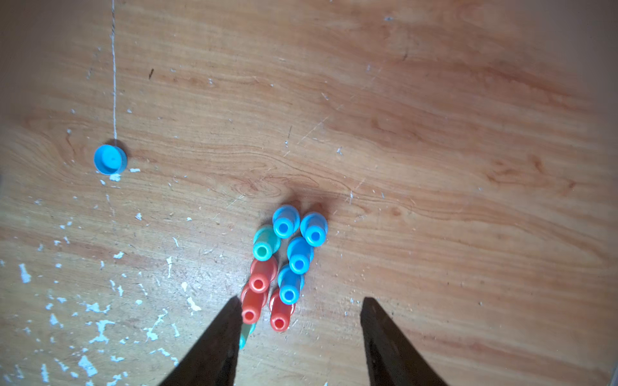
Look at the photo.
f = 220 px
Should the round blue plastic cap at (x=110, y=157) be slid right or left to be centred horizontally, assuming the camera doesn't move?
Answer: right
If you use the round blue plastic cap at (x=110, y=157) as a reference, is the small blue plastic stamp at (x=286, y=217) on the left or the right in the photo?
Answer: right
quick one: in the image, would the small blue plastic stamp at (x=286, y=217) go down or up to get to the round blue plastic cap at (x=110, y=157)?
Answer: up
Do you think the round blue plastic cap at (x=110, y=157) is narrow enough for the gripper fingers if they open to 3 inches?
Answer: yes
